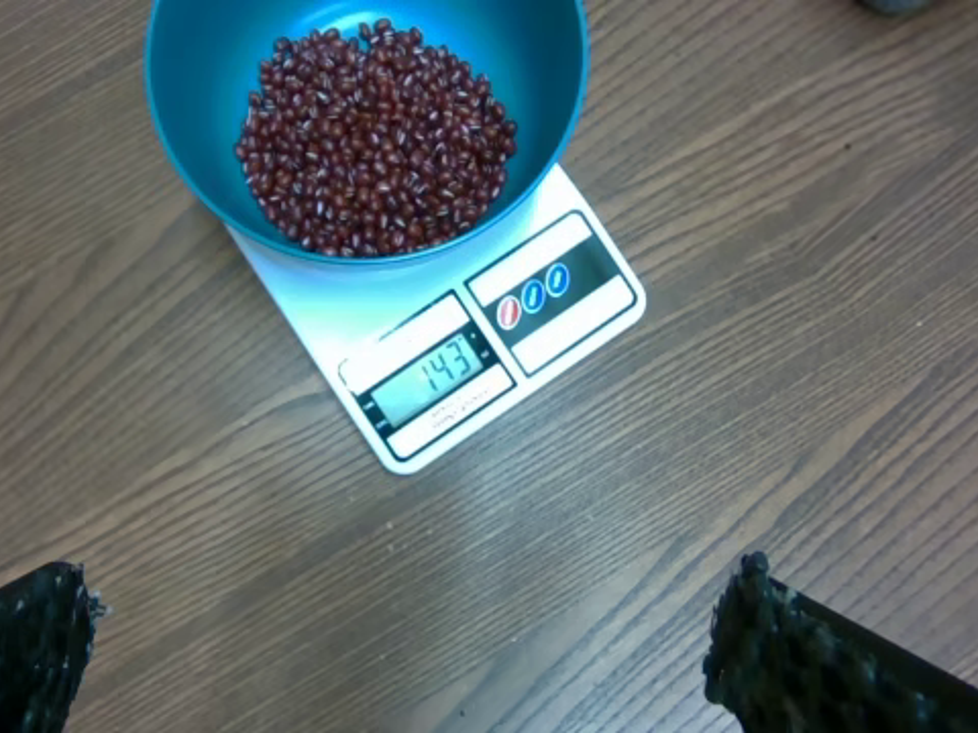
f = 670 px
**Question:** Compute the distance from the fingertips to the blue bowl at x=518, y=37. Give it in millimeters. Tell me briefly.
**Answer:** About 271 mm from the blue bowl.

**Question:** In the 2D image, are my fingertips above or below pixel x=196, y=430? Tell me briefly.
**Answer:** In the 2D image, the fingertips are below pixel x=196, y=430.

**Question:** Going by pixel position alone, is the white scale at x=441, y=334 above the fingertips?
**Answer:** Yes.

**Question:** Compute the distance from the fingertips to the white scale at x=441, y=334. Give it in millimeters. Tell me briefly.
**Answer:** About 226 mm from the white scale.

